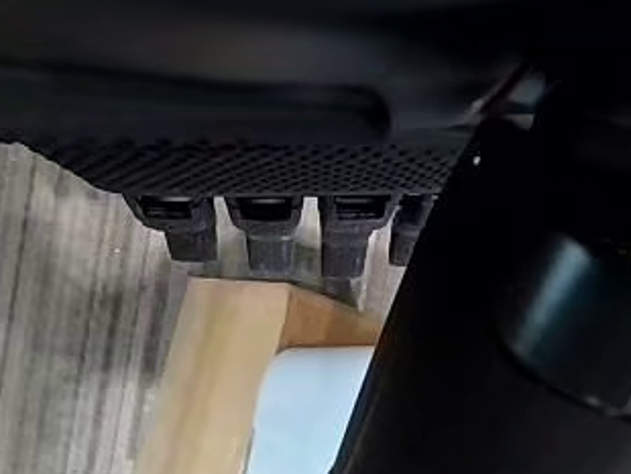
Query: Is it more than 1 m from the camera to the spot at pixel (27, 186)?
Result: no
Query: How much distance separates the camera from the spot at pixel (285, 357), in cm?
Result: approx. 49.9 cm
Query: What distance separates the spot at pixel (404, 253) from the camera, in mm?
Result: approx. 174 mm
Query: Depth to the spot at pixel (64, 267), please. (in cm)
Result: approx. 56.6 cm
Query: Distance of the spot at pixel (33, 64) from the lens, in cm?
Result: approx. 6.2 cm
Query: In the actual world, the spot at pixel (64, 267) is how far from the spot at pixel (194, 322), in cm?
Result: approx. 12.9 cm
